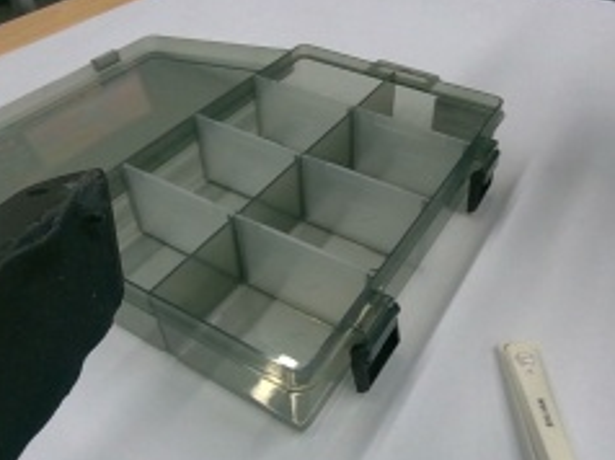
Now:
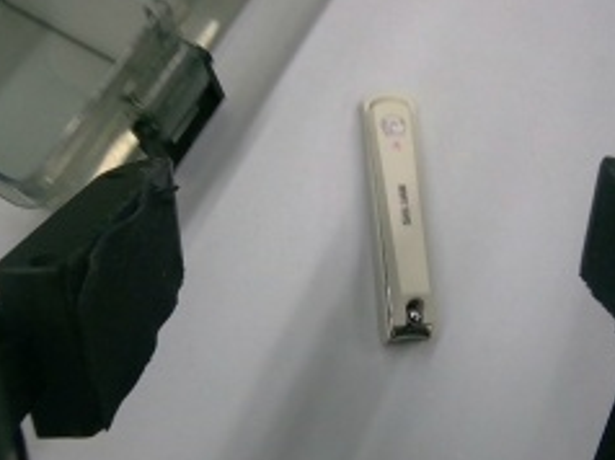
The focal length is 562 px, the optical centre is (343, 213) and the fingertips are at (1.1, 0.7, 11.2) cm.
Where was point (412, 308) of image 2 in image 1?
out of view
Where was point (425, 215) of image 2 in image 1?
[562, 423]
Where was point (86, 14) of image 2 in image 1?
[313, 284]
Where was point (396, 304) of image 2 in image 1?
out of view
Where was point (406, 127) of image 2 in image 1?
[535, 360]
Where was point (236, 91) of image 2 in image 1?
[406, 339]
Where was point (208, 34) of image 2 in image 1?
[393, 297]
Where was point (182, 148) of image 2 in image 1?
[373, 373]
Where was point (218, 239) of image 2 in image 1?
[401, 445]
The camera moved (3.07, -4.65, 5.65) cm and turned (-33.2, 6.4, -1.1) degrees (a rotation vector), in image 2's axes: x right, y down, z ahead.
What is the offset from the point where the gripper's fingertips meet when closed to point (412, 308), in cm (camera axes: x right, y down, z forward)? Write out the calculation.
Same point in image 1: out of view, so can't triangulate
Estimated depth ≈ 14.5 cm
Right of the camera = (x - centre x) · depth / focal length = (412 - 343) · 14.5 / 562 = 1.8 cm
Down from the camera = (y - centre y) · depth / focal length = (308 - 213) · 14.5 / 562 = 2.5 cm
From the fingertips = (right, down, depth) - fingertips = (1.8, 2.5, 14.5) - (1.1, 0.7, 11.2) = (0.7, 1.8, 3.3) cm
Between the fingers? no
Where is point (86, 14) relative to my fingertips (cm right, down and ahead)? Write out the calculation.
Same point in image 1: (313, 284)
Lens distortion: small
With the camera's turn undone = (313, 284) rotated by (33.2, -6.4, 1.1) degrees = (243, -64)
Shift in x = 243 - 86 = 157 px
Pixels from centre = 243 - 343 = -100 px
Depth = (focal length · move right - pixels from centre · move ahead) / shift = (562 · 3.07 - (-100) · 5.65) / 157 = (1725.34 - (-565)) / 157 = 2290.34 / 157 = 14.6 cm
Right of the camera = (x - centre x) · depth / focal length = (86 - 343) · 14.6 / 562 = -6.7 cm
Down from the camera = (y - centre y) · depth / focal length = (14 - 213) · 14.6 / 562 = -5.2 cm
From the fingertips = (right, down, depth) - fingertips = (-6.7, -5.2, 14.6) - (1.1, 0.7, 11.2) = (-7.8, -5.9, 3.4) cm
Between the fingers? no
